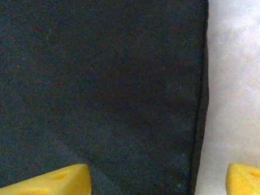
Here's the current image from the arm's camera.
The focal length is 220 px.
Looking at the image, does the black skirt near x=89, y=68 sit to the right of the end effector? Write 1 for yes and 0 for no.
0
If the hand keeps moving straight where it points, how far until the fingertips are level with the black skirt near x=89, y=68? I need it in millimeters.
Approximately 45 mm.
